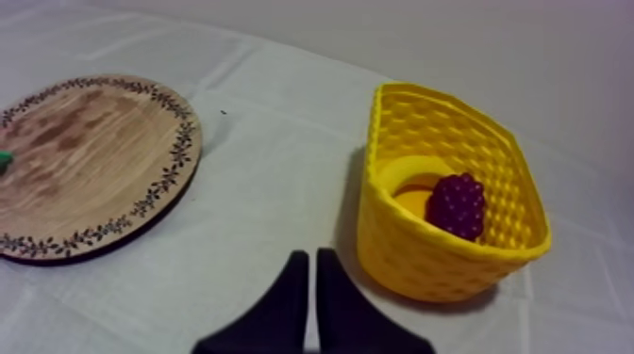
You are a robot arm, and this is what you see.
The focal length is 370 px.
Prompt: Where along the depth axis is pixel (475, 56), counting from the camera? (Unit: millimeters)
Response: 585

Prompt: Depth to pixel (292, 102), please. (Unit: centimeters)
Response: 50.5

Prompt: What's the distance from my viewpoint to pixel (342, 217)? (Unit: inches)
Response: 14.9

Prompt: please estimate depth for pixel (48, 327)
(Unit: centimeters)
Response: 21.3

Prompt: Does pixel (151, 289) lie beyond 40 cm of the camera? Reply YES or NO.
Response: NO

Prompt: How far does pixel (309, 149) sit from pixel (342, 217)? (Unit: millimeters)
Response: 105

